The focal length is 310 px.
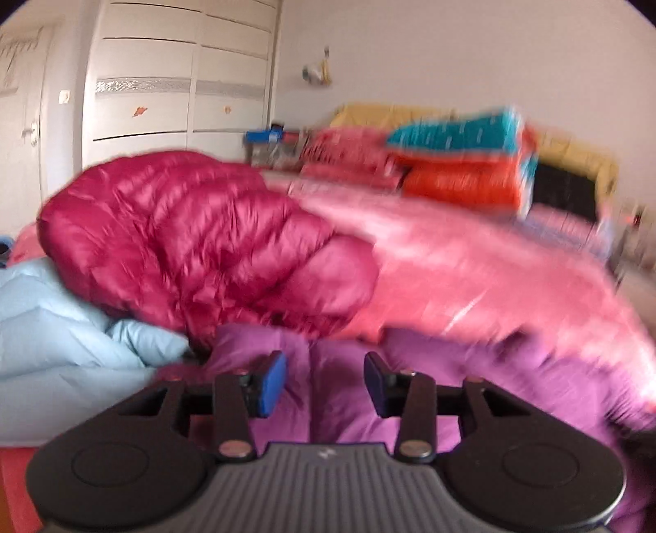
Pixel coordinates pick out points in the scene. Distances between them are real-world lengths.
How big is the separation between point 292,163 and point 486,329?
1.850 metres

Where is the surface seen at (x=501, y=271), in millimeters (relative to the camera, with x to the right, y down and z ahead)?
(384, -43, 605)

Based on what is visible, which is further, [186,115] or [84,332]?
[186,115]

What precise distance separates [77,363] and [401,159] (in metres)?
1.391

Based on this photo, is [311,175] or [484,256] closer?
[484,256]

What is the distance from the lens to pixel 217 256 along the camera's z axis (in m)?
0.266

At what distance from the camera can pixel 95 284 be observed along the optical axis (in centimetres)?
16.5

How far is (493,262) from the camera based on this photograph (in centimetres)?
65.9

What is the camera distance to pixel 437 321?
378mm

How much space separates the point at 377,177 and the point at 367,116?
71.1 centimetres

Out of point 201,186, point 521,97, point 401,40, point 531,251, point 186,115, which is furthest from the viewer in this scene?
point 186,115

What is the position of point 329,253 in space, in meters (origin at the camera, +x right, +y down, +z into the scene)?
(0.002, -0.039, 0.322)

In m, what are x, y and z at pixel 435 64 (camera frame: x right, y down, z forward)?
(0.657, -1.375, 1.416)

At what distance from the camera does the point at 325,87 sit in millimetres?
1898

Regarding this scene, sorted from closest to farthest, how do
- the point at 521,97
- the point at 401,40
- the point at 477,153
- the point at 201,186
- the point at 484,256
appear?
the point at 201,186
the point at 484,256
the point at 477,153
the point at 521,97
the point at 401,40

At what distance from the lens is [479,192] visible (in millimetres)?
1069

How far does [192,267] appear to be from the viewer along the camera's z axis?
247 millimetres

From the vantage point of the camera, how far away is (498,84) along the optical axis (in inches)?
49.35

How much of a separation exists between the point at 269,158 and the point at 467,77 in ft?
4.714

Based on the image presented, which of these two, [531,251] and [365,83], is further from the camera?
[365,83]

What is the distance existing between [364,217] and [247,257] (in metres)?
0.629

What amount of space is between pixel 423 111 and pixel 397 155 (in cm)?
60.2

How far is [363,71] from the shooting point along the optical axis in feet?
5.559
